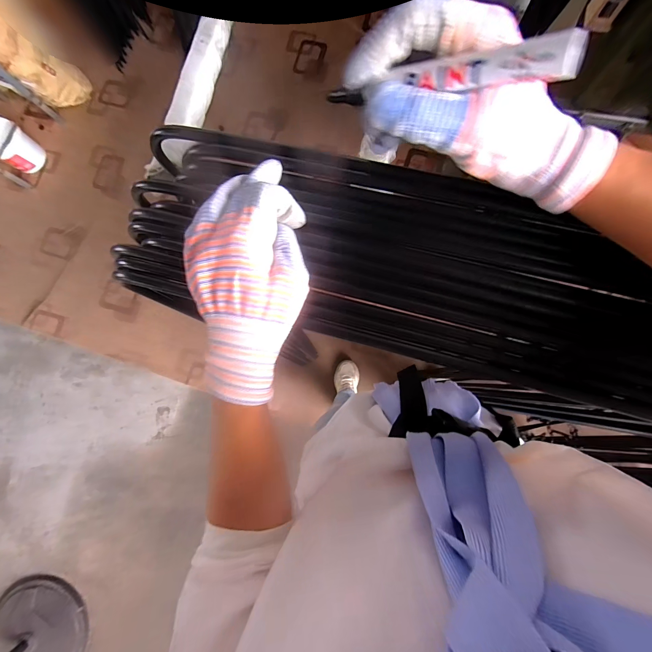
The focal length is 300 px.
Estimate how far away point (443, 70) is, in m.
0.142
